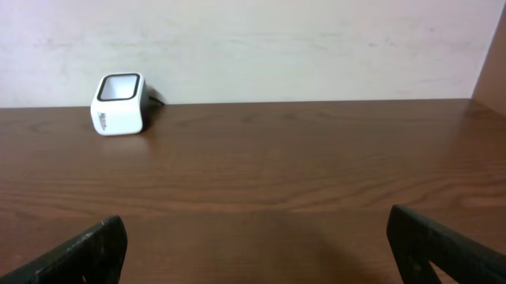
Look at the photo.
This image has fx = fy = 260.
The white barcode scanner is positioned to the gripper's left.
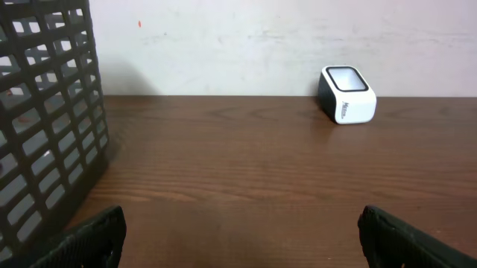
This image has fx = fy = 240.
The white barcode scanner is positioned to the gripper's right.
